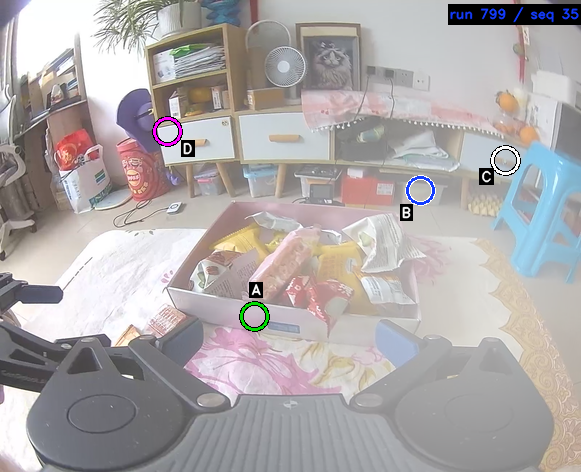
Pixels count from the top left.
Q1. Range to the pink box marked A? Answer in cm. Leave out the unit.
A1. 25.0

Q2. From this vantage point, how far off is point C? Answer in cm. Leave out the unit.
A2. 85.1

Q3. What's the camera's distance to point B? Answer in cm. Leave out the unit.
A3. 107.4

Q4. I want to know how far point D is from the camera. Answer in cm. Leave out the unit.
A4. 102.4

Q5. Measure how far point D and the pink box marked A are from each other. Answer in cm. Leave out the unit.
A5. 111.9

